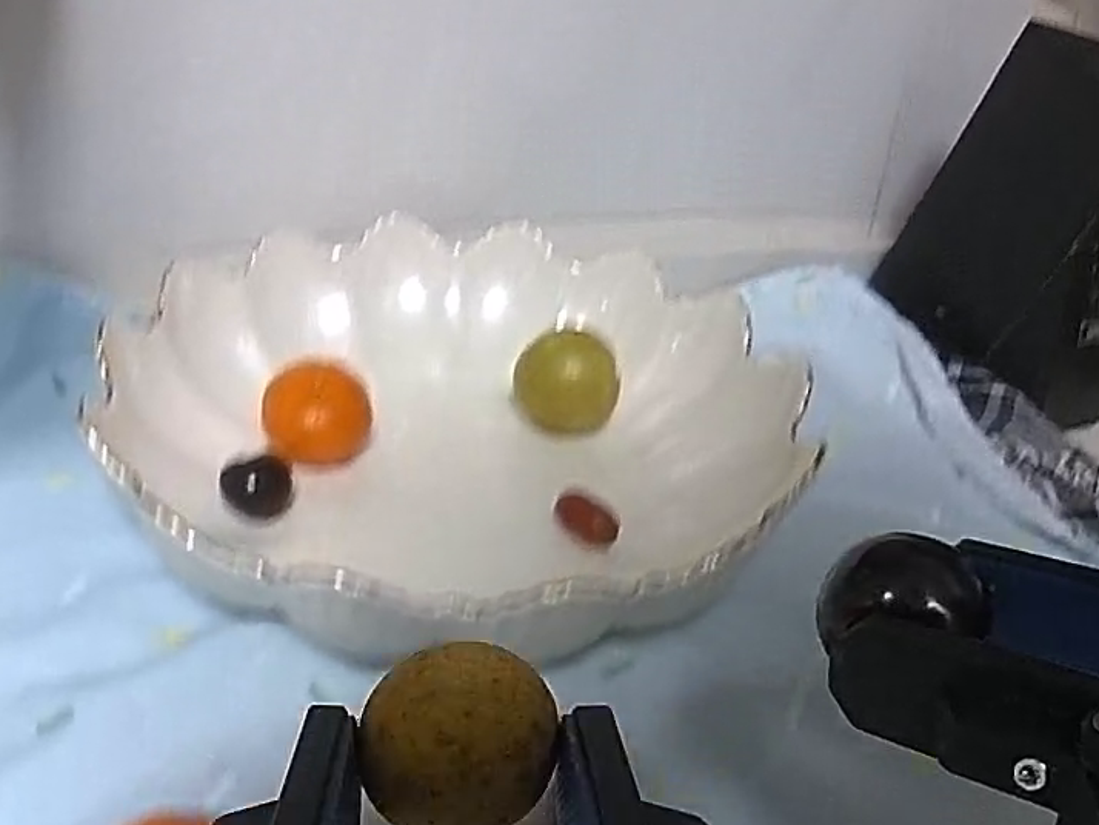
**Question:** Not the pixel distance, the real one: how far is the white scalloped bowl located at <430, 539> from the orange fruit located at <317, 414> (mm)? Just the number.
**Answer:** 70

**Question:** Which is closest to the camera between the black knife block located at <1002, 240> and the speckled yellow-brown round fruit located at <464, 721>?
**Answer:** speckled yellow-brown round fruit

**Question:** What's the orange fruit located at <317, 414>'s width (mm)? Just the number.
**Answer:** 45

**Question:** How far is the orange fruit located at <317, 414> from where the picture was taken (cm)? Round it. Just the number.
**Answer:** 38

